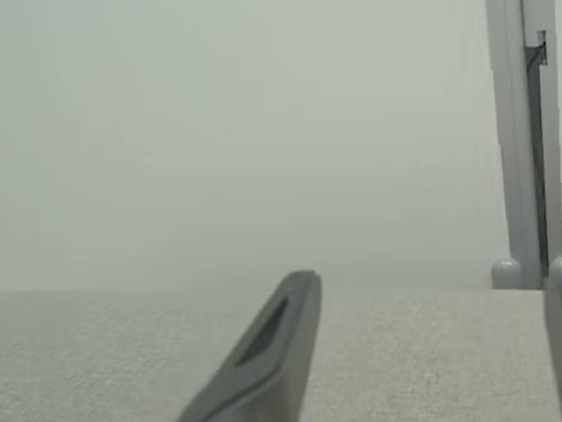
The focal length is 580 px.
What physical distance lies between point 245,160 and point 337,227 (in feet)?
0.47

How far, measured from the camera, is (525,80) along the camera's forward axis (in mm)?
570

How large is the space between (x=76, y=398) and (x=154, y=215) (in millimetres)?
525

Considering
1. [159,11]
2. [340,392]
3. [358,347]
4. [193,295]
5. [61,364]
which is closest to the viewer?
[340,392]

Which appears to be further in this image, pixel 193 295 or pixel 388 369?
pixel 193 295

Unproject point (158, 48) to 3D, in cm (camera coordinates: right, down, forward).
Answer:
(-14.2, -19.6, 77.2)

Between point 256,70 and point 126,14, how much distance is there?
177 millimetres

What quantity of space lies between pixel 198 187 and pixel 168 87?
13.5cm

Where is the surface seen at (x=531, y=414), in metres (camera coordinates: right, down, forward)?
(0.118, 0.099, 0.250)

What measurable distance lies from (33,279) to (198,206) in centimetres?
41.4

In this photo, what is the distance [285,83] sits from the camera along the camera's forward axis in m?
0.70

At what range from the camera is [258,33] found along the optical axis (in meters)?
0.69

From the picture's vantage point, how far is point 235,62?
0.72 m

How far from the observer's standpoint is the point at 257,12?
684 millimetres

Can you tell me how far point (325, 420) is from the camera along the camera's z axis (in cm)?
29.3

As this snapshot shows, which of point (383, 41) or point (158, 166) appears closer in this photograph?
point (383, 41)

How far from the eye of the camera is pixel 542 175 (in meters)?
0.60

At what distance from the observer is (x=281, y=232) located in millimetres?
798

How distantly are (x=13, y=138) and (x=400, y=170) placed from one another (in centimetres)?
59.9

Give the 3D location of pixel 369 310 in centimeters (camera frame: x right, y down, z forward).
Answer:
(6.1, 7.0, 40.0)

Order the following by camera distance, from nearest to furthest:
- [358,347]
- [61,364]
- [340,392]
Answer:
1. [340,392]
2. [358,347]
3. [61,364]

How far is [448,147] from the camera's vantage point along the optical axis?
631mm

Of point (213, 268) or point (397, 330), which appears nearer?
point (397, 330)
